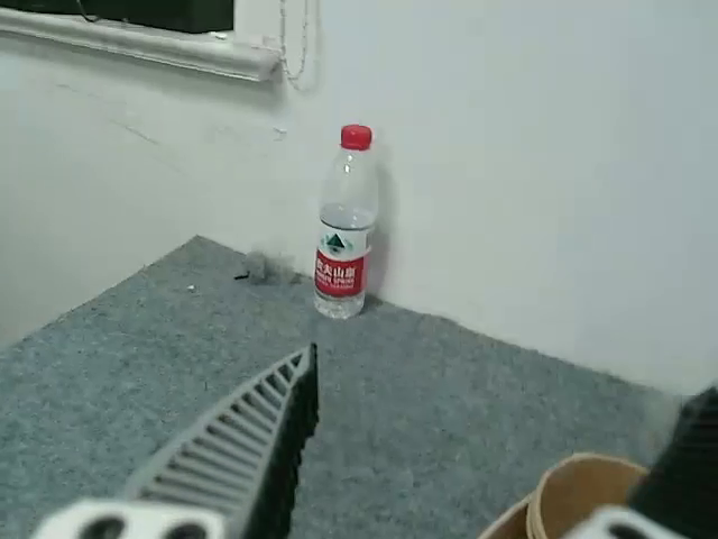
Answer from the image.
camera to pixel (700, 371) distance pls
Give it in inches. 19.5 inches
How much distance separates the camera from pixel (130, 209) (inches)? 28.5 inches
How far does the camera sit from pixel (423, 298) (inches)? 23.1 inches
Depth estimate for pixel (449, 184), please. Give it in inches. 20.4 inches
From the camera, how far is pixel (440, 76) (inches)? 18.8 inches
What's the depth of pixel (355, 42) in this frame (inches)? 19.6 inches
